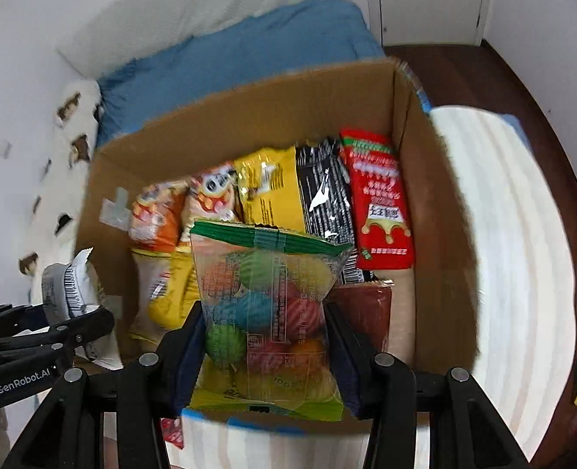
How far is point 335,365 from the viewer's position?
0.292 feet

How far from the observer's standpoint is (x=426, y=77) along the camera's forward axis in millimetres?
1323

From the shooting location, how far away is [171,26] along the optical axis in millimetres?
1089

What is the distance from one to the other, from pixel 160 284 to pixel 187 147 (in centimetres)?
16.1

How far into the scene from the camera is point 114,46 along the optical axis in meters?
1.069

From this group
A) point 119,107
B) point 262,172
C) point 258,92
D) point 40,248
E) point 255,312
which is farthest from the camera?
point 119,107

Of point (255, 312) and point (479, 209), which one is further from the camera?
point (479, 209)

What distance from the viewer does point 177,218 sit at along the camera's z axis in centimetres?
30.8

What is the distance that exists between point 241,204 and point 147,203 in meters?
0.124

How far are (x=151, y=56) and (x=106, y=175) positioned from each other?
139.5 cm

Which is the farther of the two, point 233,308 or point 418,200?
point 418,200

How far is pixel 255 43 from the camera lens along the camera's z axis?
978 millimetres

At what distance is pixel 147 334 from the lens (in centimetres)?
27.1

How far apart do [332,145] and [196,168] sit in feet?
0.581

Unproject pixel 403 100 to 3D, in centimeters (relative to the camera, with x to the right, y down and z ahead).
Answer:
(10.2, -11.7, 19.6)

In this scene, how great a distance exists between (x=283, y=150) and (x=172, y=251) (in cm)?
17.5

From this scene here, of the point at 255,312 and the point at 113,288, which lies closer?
the point at 255,312

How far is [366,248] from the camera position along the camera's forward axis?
22.9 centimetres

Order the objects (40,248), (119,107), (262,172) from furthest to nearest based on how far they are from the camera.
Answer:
(119,107), (40,248), (262,172)

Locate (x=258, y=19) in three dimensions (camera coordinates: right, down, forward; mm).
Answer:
(-129, -1115, 1052)

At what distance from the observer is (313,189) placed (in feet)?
0.824

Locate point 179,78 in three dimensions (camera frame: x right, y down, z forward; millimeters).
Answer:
(-483, -723, 1004)

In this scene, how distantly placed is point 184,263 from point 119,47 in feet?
5.595
